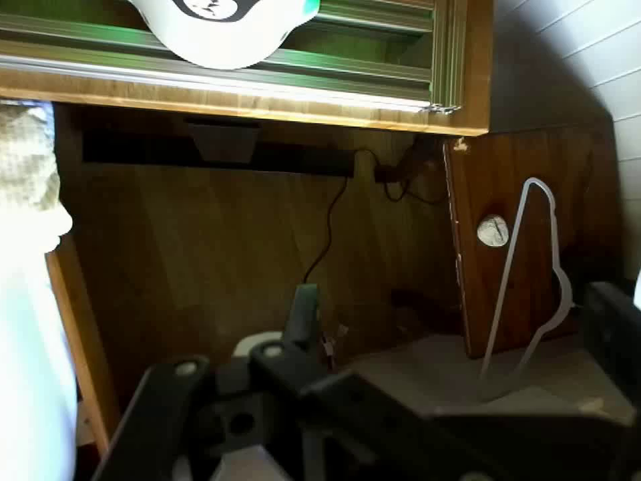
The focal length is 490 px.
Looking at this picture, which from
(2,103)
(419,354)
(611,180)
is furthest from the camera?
(419,354)

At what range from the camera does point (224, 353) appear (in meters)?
1.331

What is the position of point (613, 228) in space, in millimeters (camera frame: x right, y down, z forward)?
(626, -25, 1000)

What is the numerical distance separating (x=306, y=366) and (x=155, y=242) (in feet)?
4.088

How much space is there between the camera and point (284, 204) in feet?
4.401

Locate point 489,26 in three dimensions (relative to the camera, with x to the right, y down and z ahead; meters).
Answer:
(0.193, -0.245, 0.547)

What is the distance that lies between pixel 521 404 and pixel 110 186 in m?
1.063

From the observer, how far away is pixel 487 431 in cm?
9.0

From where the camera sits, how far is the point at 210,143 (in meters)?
0.861

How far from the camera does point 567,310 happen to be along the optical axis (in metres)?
0.982

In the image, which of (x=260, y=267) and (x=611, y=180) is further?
(x=260, y=267)

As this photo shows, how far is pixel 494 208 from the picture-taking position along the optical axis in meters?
0.952

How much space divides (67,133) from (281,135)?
505 mm

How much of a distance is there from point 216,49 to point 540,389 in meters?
0.845

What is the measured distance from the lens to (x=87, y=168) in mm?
1247

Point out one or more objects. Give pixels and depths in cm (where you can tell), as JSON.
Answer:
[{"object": "white hanger", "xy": [505, 278]}, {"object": "wooden side table", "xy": [533, 154], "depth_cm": 96.0}]

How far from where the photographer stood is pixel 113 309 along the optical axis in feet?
4.196

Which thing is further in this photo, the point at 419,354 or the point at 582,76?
the point at 419,354
